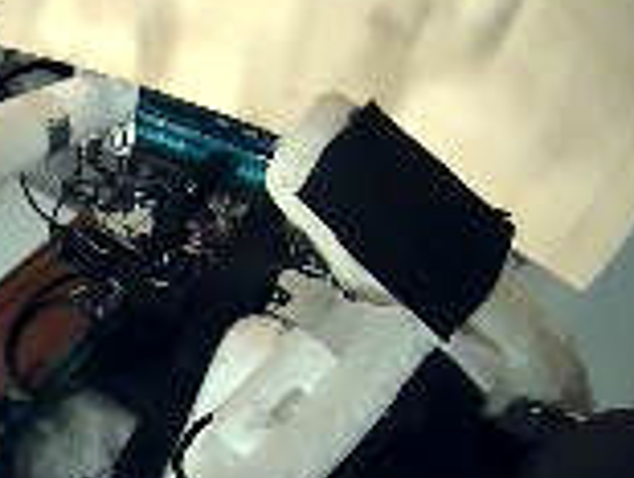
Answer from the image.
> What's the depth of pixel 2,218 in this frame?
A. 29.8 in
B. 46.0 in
B
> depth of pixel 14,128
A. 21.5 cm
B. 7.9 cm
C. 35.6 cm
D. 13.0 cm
A
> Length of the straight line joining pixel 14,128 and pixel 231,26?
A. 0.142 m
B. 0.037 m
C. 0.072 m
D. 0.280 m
D
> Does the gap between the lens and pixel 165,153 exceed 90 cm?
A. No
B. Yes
A
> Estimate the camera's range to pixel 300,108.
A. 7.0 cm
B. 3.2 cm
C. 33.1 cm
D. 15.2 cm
C
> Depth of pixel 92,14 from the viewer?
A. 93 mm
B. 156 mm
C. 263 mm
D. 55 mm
C
